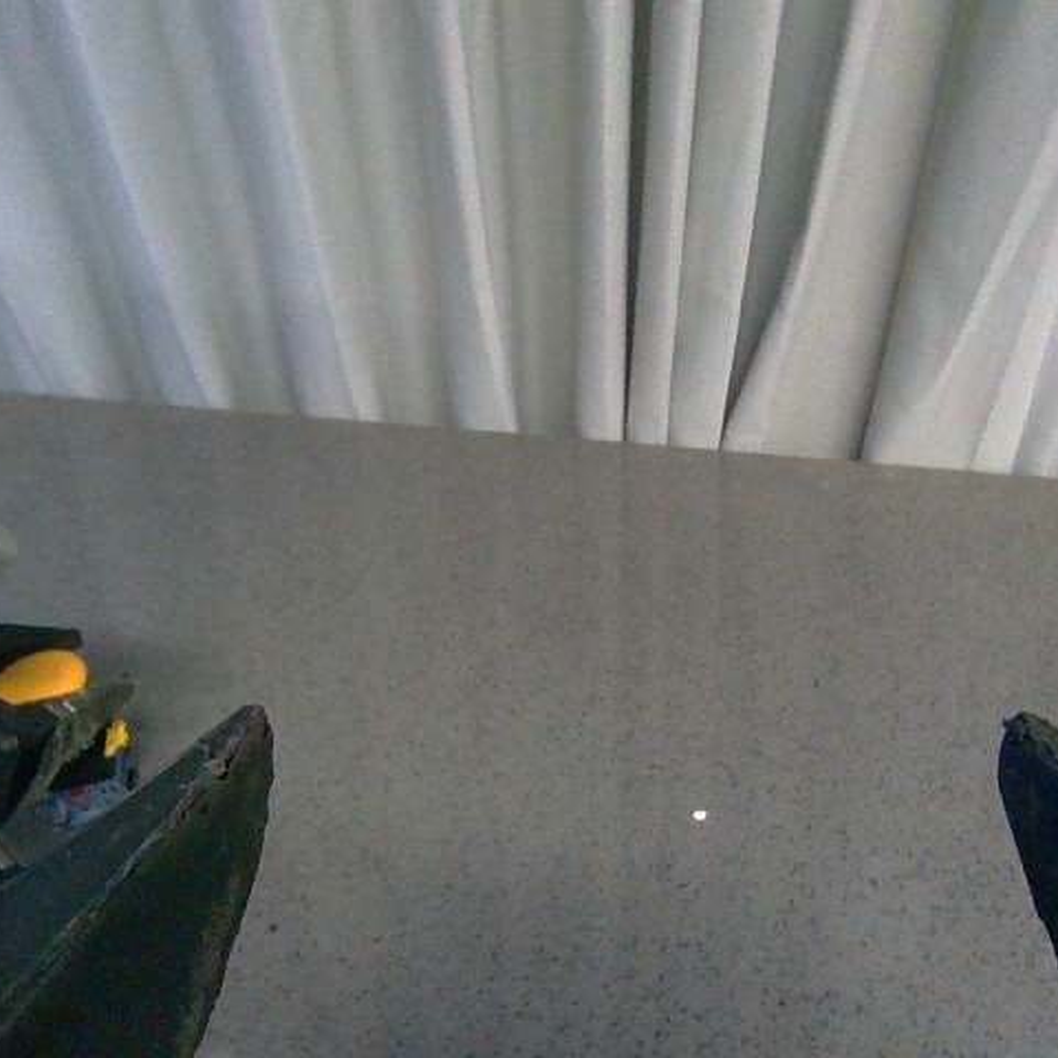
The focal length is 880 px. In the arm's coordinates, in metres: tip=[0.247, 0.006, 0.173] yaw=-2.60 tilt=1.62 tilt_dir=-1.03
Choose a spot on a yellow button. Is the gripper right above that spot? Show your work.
Yellow button: at (47, 673)
Going straight down, the gripper lands: below the picture
Error right in the picture ≈ -0.214 m
Error up in the picture ≈ 0.200 m
Picture right, in the arm's axes = (cos(yaw), sin(yaw)) = (cos(-2.60), sin(-2.60)) = (-0.857, -0.516)
Picture up, in the arm's axes = (-sin(yaw), cos(yaw)) = (0.516, -0.857)
Move = error right · picture right + error up · picture up = -0.214 · (-0.857, -0.516) + 0.200 · (0.516, -0.857) = (0.287, -0.061) m
Target = tip + move = (0.247, 0.006) + (0.287, -0.061) = (0.534, -0.055) m
Distance to move = √(0.287² + (-0.061)²) = 0.293 m
Lined up (within 0.02 m)? 0.293 ≥ 0.02, so no
